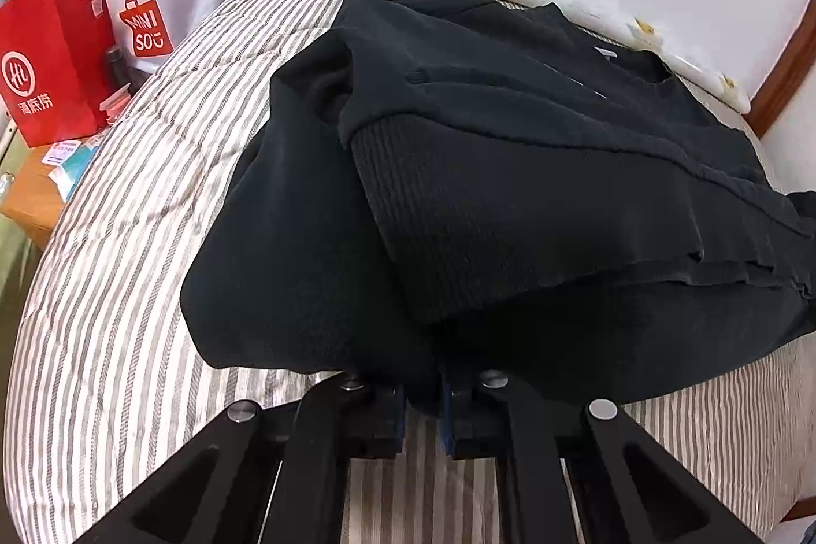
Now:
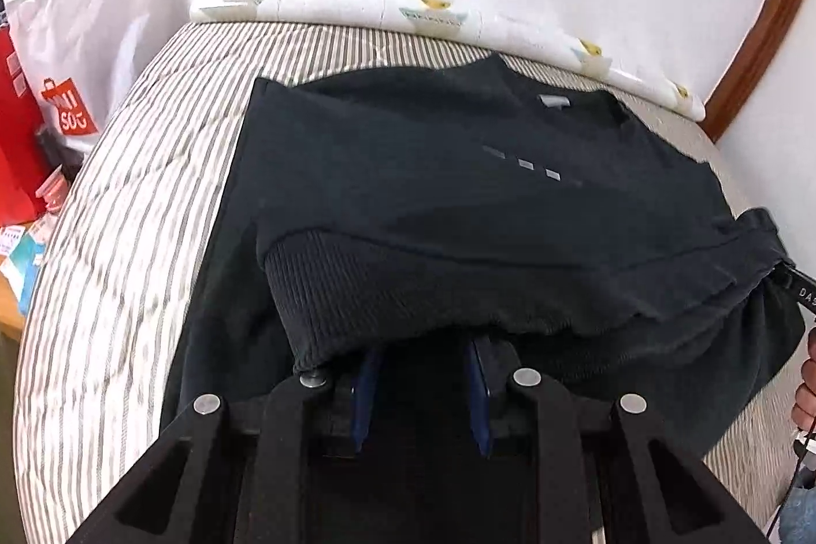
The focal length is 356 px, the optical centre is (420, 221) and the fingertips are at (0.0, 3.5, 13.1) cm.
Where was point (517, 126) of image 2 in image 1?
[572, 62]
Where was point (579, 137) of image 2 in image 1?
[625, 82]
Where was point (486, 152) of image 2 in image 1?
[547, 68]
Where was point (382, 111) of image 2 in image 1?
[460, 27]
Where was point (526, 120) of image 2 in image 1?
[580, 60]
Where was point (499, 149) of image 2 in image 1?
[557, 69]
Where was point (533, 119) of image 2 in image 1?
[586, 61]
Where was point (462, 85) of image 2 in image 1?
[525, 21]
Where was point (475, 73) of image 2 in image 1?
[537, 15]
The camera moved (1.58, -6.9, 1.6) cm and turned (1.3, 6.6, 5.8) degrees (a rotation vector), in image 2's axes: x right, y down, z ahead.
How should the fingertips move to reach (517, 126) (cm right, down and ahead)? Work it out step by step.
Match in image 1: (572, 62)
Lens distortion: too large to triangulate
Depth by eye ~ 28.8 cm
Right of the camera ~ 8.2 cm
Down from the camera ~ -8.1 cm
From the fingertips = (right, down, depth) - fingertips = (8.2, -8.1, 28.8) - (0.0, 3.5, 13.1) = (8.2, -11.6, 15.7) cm
Would closing now pinch that exact spot? no
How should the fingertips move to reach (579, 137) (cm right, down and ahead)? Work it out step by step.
Match in image 1: (625, 82)
Lens distortion: too large to triangulate
Depth by eye ~ 31.5 cm
Right of the camera ~ 15.5 cm
Down from the camera ~ -8.2 cm
From the fingertips = (right, down, depth) - fingertips = (15.5, -8.2, 31.5) - (0.0, 3.5, 13.1) = (15.5, -11.7, 18.4) cm
Would closing now pinch that exact spot? no
